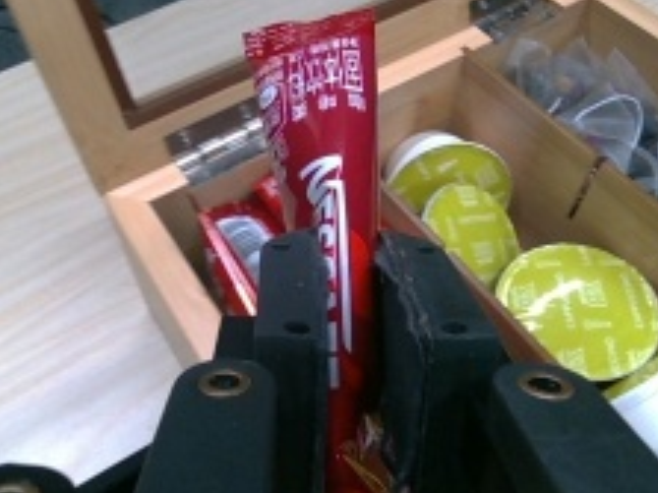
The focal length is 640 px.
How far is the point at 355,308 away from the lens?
0.09 metres

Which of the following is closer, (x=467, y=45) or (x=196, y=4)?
(x=196, y=4)

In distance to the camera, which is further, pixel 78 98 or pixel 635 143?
pixel 635 143

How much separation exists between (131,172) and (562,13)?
0.19m

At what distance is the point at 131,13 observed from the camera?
0.687 ft

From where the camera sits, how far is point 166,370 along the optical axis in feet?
0.83

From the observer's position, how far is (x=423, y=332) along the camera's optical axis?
7.5cm

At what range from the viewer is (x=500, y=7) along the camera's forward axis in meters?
0.27

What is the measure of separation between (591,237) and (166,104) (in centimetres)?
15.9

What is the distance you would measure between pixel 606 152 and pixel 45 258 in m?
0.24

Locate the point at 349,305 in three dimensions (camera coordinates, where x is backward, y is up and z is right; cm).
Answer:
(-9.2, -0.8, 0.3)

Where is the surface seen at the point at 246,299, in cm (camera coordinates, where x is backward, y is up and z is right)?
(-18.3, -1.5, -2.4)

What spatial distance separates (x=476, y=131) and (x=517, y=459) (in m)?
0.22

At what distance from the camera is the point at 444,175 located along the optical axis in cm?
24.8

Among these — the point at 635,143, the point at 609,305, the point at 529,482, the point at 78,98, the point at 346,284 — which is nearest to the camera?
the point at 529,482

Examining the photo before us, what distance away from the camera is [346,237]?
0.09 meters

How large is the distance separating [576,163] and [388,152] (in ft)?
0.24

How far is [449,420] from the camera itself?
7.4cm

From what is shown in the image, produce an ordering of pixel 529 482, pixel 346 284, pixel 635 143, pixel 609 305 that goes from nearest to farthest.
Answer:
1. pixel 529 482
2. pixel 346 284
3. pixel 609 305
4. pixel 635 143

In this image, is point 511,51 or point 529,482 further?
point 511,51

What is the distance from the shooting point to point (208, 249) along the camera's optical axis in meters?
0.20

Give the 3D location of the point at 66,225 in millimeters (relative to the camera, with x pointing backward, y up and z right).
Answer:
(-295, 10, -124)
